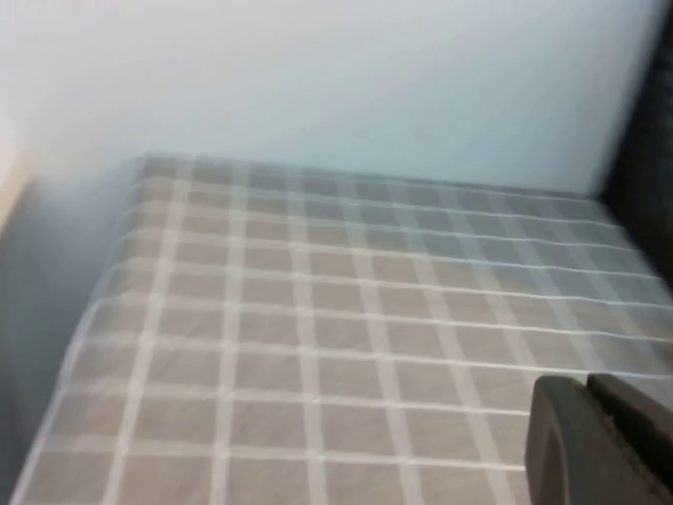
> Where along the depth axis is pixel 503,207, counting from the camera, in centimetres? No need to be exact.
Pixel 503,207 sits about 60 centimetres away.
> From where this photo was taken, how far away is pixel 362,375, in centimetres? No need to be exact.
40 centimetres, roughly.
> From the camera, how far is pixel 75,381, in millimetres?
It's about 362 millimetres away.
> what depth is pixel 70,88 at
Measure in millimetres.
Somewhere near 546 millimetres.
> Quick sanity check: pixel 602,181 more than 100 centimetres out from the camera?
no
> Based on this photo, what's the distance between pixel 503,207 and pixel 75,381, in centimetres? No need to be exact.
The distance is about 41 centimetres.
